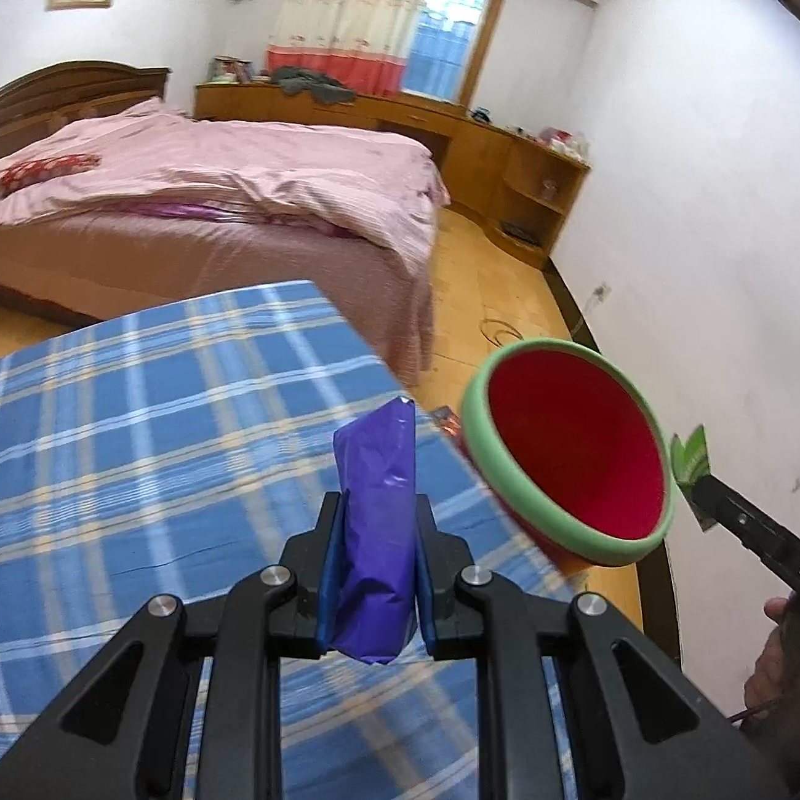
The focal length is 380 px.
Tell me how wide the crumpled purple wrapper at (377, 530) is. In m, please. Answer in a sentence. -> Side to side, the width of the crumpled purple wrapper at (377, 530) is about 0.019 m.
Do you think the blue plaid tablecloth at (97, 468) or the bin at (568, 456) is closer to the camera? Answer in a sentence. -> Between the blue plaid tablecloth at (97, 468) and the bin at (568, 456), the one that comes first in depth is the blue plaid tablecloth.
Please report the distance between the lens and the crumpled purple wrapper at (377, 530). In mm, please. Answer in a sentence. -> The crumpled purple wrapper at (377, 530) appears at a camera distance of 93 mm.
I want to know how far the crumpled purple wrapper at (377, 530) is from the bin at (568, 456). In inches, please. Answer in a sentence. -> The distance of the crumpled purple wrapper at (377, 530) from the bin at (568, 456) is about 17.0 in.
